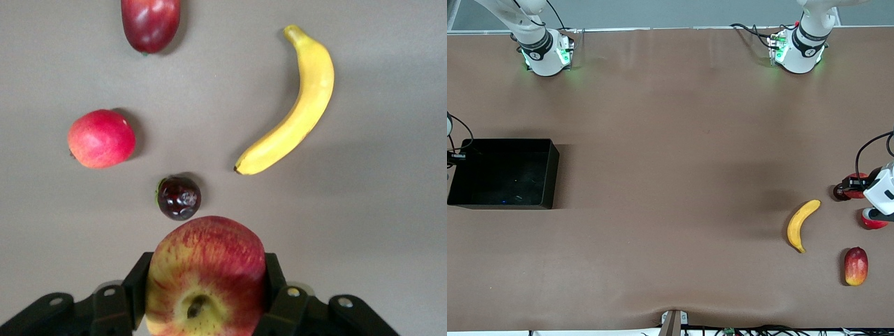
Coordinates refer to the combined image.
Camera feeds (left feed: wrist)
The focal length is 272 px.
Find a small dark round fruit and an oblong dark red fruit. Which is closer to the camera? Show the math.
Small dark round fruit: at (179, 197), depth ~ 35.8 cm
Oblong dark red fruit: at (150, 22), depth ~ 29.4 cm
Compare the depths: 29.4 < 35.8
Closer to the camera: oblong dark red fruit
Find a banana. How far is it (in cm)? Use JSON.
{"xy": [296, 105], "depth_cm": 32.7}
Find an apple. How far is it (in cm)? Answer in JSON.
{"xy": [206, 269], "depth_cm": 12.2}
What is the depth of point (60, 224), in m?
0.444
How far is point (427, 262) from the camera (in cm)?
41.0
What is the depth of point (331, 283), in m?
0.436
